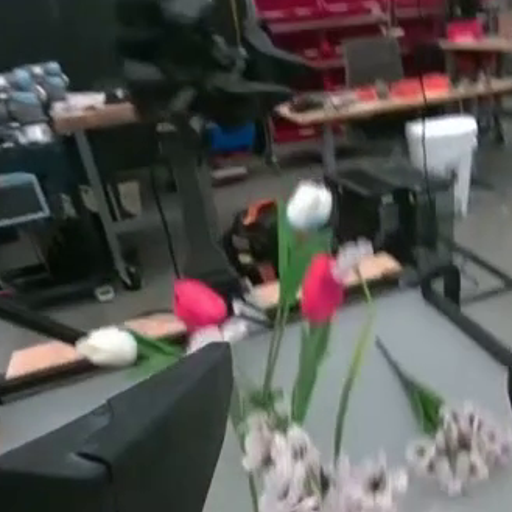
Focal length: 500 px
To center on the pink-red tulip at (x=201, y=305), the arm must translate left.
Ignoring sideways offset, the pink-red tulip at (x=201, y=305) is ahead of the fingertips along the tool axis by 0.253 m.
